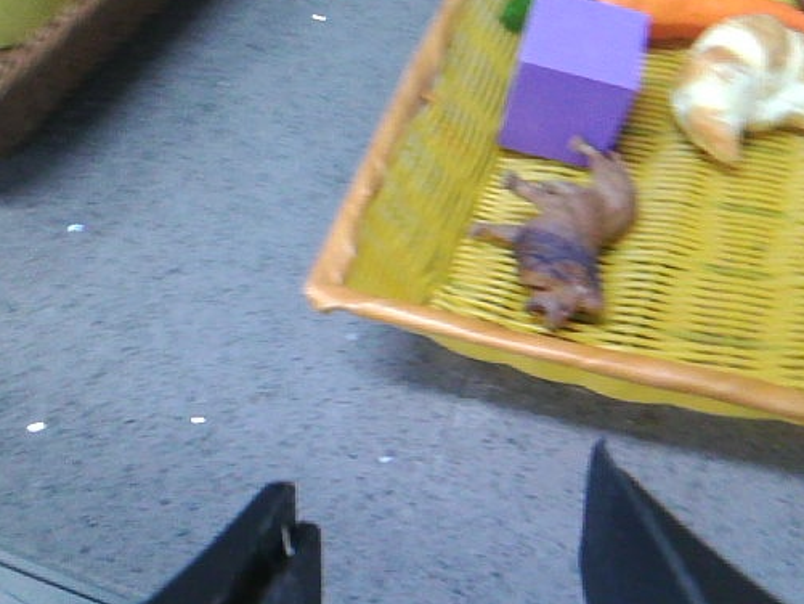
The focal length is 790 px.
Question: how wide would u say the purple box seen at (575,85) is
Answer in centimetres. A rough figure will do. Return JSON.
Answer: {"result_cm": 6}

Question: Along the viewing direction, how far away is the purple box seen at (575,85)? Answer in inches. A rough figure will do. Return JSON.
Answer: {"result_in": 15}

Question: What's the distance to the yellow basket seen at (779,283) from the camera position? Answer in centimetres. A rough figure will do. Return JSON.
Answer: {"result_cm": 38}

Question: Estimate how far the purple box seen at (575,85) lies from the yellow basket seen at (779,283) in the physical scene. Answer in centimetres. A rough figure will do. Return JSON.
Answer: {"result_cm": 14}

